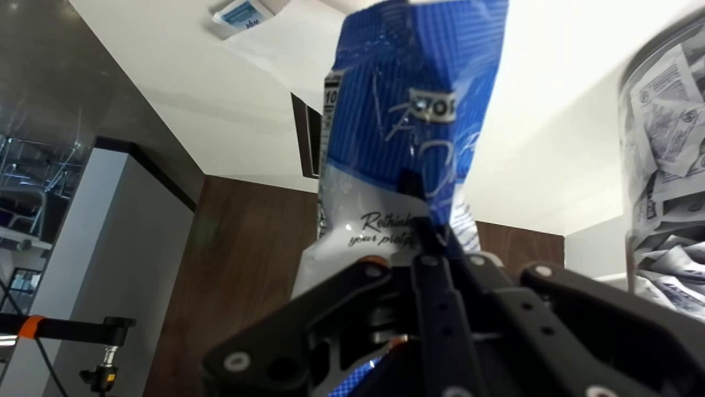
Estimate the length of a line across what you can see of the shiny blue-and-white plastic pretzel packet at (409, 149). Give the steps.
True size: about 5.8 cm
Edges: (321, 139), (472, 157)
Apparent size = sqrt((472 - 321)^2 + (157 - 139)^2) = 152 px
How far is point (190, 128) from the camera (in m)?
0.61
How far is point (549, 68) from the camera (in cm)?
36.9
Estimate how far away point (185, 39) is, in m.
0.40
